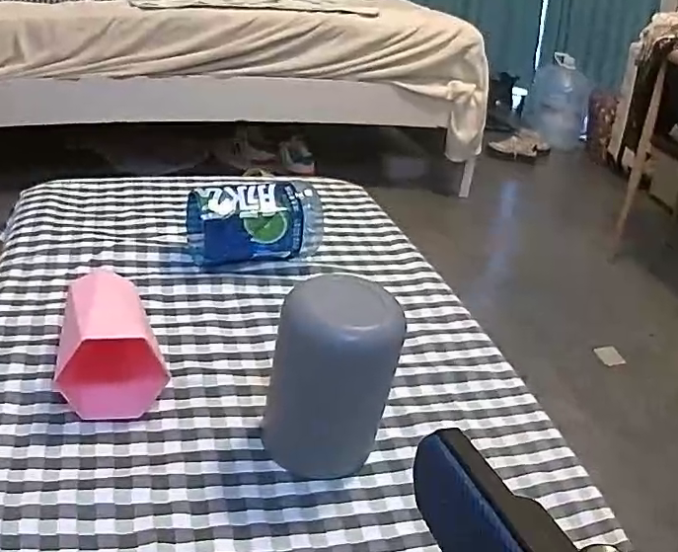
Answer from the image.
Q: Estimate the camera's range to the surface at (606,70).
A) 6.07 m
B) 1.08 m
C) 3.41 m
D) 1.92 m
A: C
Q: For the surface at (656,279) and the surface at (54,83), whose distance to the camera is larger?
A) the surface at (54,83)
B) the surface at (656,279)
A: B
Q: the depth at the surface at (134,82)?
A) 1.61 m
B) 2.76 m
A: A
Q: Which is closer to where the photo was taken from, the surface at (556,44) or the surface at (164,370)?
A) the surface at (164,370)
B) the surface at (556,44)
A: A
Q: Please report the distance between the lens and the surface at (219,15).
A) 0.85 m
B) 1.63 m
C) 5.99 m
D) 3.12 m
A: B
